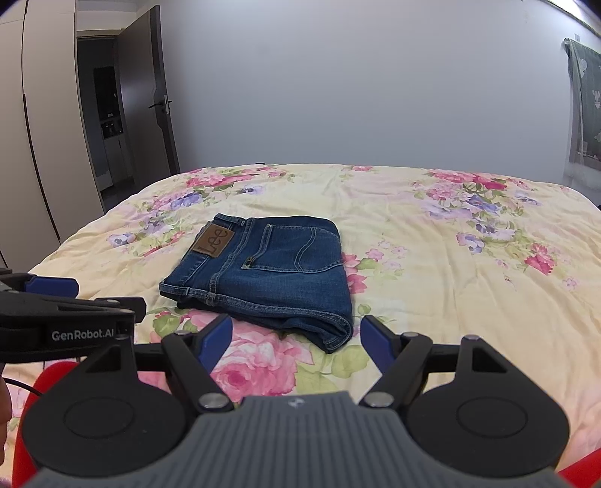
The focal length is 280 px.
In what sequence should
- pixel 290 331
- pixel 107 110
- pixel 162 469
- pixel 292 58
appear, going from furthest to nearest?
1. pixel 107 110
2. pixel 292 58
3. pixel 290 331
4. pixel 162 469

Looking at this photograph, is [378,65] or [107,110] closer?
[378,65]

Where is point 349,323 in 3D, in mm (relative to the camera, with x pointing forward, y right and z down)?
(340, 66, 90)

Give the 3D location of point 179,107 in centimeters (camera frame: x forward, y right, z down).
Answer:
(223.9, -110.3, -136.3)

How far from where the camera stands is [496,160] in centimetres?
155.0

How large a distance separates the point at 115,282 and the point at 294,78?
1.93 metres

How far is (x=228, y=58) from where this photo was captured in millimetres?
1862

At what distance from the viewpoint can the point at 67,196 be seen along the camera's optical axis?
4.514 feet

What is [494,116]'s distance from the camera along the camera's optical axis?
1417mm

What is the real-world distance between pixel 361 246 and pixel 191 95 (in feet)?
7.89

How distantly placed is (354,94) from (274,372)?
6.304ft

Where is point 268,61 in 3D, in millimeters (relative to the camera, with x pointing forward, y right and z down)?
(1785, -218, -1453)

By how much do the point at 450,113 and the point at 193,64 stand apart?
214.6cm

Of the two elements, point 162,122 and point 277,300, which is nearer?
point 277,300

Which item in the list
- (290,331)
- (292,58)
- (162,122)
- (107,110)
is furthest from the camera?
(107,110)

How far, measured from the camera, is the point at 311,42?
5.292 ft

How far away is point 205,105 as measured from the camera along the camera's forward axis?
2.15 m

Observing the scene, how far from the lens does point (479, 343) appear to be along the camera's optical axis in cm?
7.9

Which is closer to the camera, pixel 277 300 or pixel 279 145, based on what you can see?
pixel 277 300

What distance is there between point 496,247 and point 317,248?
36.3cm

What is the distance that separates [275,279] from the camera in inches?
15.30

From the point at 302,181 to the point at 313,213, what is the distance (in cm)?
24.1

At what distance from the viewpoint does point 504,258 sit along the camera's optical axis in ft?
1.40
